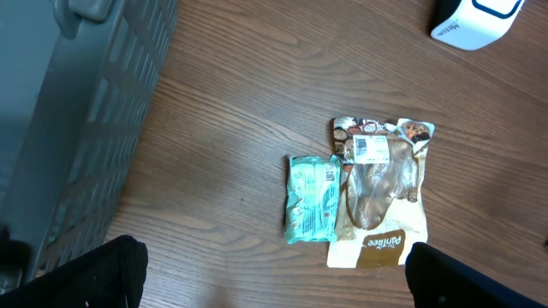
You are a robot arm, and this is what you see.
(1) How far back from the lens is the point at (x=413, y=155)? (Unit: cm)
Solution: Around 41.0 centimeters.
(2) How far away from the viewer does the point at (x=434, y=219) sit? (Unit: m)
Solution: Close to 0.452 meters.
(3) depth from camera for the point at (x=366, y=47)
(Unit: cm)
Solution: 41.1 centimeters, roughly.
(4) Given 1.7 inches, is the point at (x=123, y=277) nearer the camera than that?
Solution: nope
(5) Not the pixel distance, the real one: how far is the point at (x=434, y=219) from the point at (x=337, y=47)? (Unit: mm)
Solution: My estimate is 316 millimeters.
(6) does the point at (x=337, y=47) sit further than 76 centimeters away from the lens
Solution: nope
